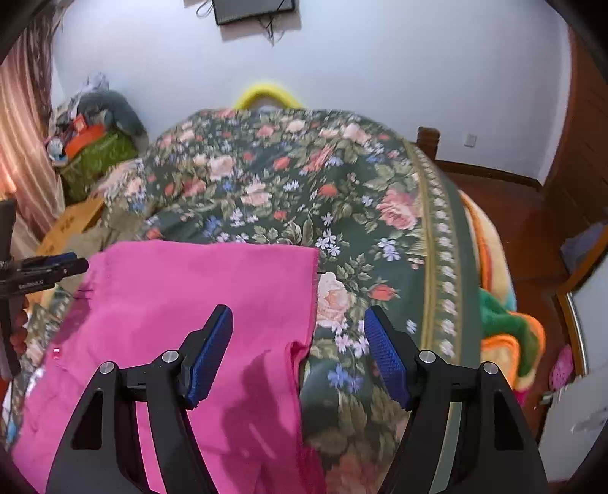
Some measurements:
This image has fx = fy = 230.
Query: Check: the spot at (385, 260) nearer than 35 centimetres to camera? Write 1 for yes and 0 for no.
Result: 1
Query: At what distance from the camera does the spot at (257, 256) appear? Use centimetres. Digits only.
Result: 20.6
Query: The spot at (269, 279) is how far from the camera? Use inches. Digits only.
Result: 7.7
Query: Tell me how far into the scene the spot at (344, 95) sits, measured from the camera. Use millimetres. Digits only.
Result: 1040
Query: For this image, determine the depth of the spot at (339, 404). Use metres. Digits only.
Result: 0.142
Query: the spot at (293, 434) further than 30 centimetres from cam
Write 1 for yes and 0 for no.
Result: 0
